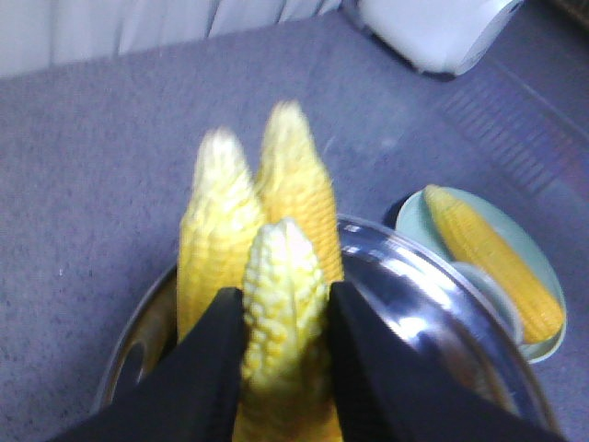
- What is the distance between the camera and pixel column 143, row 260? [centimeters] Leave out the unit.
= 37.6
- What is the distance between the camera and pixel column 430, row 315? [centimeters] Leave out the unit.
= 29.1
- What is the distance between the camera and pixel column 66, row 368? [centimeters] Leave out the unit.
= 30.9
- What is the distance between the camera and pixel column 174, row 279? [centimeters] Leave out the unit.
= 23.1
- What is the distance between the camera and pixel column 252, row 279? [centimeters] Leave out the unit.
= 11.2
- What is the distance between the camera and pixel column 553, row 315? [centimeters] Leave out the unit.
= 43.1
